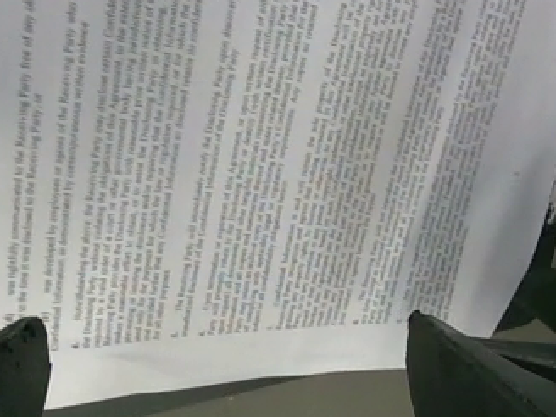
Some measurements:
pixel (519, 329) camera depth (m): 0.40
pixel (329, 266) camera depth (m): 0.31
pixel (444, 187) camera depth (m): 0.32
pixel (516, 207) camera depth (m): 0.36
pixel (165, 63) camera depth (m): 0.23
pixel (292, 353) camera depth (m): 0.31
